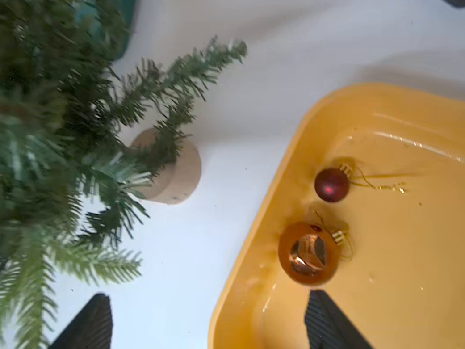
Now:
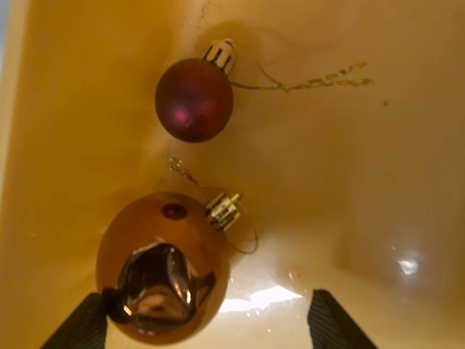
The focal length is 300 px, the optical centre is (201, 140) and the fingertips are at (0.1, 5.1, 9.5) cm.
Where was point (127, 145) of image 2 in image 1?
[297, 197]
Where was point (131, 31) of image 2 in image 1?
[311, 153]
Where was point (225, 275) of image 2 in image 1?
[336, 260]
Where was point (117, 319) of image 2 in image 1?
[284, 267]
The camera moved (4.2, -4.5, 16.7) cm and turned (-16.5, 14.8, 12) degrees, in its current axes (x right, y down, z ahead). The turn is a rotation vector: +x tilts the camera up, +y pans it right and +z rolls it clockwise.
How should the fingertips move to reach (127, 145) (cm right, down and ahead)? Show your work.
Same point in image 1: (297, 197)
Lens distortion: small
With the camera's turn undone = (297, 197) rotated by (16.5, -14.8, -12) degrees = (216, 97)
Shift in x = 216 - 127 = 89 px
Pixels from centre = 216 - 201 = 15 px
Depth = (focal length * move right - pixels from centre * move ahead) / shift = (300 * 4.2 - 15 * 16.7) / 89 = (1260 - 250.5) / 89 = 1009.5 / 89 = 11.3 cm
Right of the camera = (x - centre x) * depth / focal length = (127 - 201) * 11.3 / 300 = -2.8 cm
Down from the camera = (y - centre y) * depth / focal length = (145 - 140) * 11.3 / 300 = 0.2 cm
Offset = (right, down, depth) - fingertips = (-2.8, 0.2, 11.3) - (0.1, 5.1, 9.5) = (-2.9, -4.9, 1.8) cm
Between the fingers? no
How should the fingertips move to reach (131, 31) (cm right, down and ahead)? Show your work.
Same point in image 1: (311, 153)
Lens distortion: small
With the camera's turn undone = (311, 153) rotated by (16.5, -14.8, -12) degrees = (223, 52)
Shift in x = 223 - 131 = 92 px
Pixels from centre = 223 - 201 = 22 px
Depth = (focal length * move right - pixels from centre * move ahead) / shift = (300 * 4.2 - 22 * 16.7) / 92 = (1260 - 367.4) / 92 = 892.6 / 92 = 9.7 cm
Right of the camera ~ -2.3 cm
Down from the camera ~ -3.3 cm
Offset = (right, down, depth) - fingertips = (-2.3, -3.3, 9.7) - (0.1, 5.1, 9.5) = (-2.4, -8.4, 0.2) cm
Between the fingers? no
